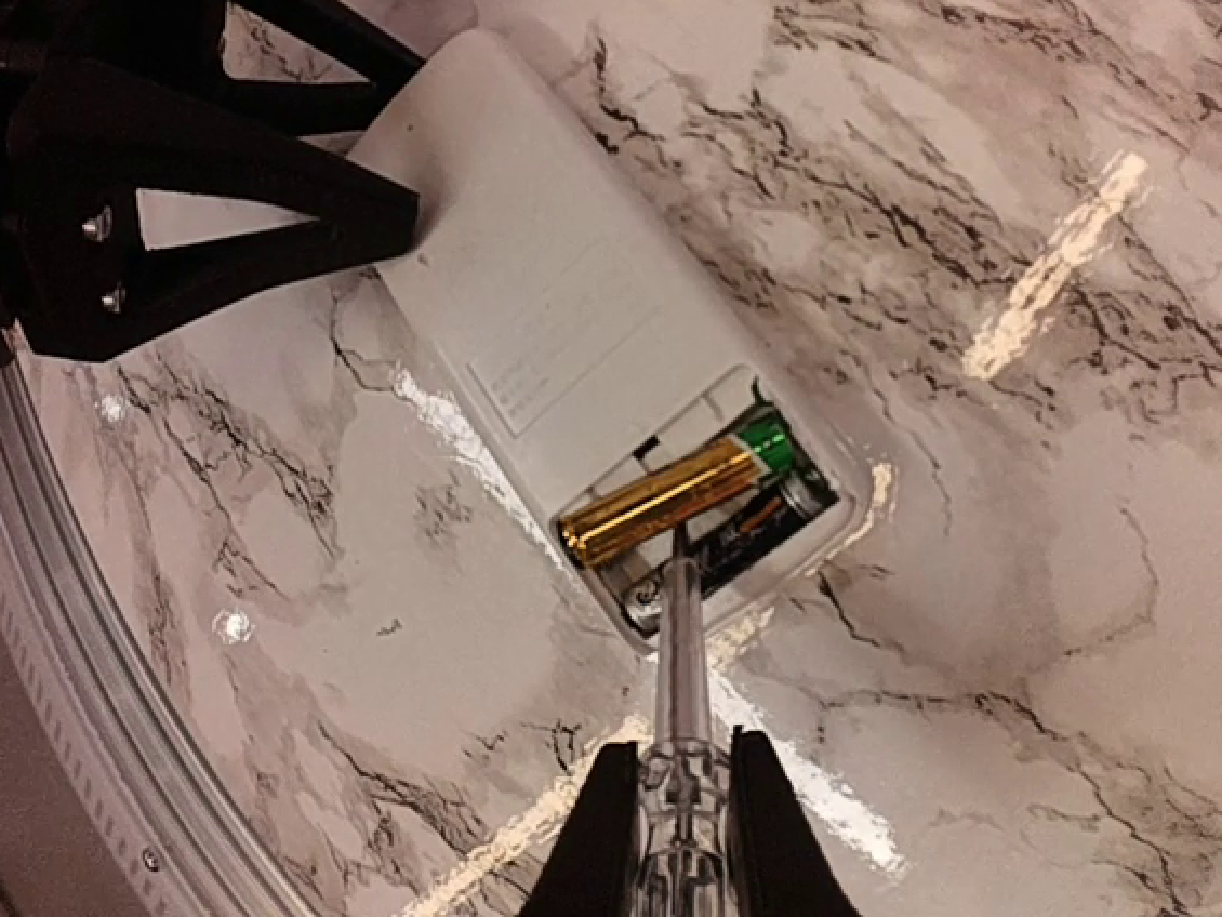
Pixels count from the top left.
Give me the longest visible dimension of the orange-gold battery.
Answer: 4.3 cm.
